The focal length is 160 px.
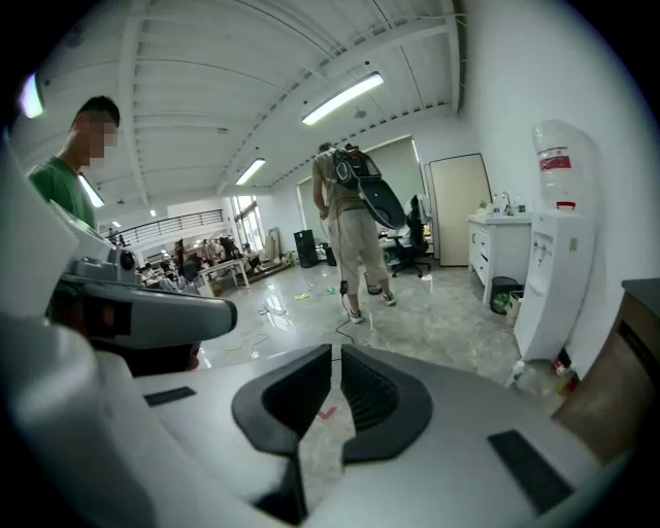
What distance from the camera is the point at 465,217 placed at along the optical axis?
2.006m

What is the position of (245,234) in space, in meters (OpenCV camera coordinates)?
(-3.395, -1.283, 5.634)

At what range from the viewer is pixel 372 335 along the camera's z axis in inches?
49.64

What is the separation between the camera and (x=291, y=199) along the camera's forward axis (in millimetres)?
4744

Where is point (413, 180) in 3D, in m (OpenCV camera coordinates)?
(1.731, -1.837, 2.853)

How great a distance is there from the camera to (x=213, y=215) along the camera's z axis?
510.0 cm

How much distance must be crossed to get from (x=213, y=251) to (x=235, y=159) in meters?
2.927

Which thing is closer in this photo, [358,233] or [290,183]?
[358,233]

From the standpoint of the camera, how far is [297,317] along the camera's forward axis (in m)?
1.897

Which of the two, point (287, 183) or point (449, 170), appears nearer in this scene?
point (449, 170)

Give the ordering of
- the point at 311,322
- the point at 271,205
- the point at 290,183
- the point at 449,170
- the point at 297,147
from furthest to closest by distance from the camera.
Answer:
the point at 271,205 > the point at 290,183 > the point at 297,147 > the point at 449,170 > the point at 311,322

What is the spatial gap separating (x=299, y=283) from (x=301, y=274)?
0.657 meters

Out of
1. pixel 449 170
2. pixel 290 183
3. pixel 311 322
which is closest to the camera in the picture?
pixel 311 322

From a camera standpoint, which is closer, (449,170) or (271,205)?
(449,170)

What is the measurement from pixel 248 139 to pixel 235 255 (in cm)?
312.1

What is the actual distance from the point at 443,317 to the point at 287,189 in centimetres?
526.0

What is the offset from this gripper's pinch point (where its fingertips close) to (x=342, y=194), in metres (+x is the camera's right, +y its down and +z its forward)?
(0.104, -0.687, 1.176)

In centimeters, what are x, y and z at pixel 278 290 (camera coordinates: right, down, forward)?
(-109.9, 48.5, 312.0)

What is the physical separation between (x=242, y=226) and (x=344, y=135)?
4793 mm

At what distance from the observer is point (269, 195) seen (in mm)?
4996

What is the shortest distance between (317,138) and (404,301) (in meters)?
3.645

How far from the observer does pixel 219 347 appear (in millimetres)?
1448

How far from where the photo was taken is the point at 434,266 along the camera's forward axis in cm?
244.7

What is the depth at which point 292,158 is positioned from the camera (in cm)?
351.6

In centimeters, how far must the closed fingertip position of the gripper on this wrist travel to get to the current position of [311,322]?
172.3

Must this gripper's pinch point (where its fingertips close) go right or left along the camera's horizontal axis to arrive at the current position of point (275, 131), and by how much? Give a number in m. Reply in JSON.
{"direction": "left", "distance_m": 1.029}

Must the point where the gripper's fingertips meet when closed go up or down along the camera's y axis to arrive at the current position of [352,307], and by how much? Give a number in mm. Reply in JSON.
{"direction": "down", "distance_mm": 352}
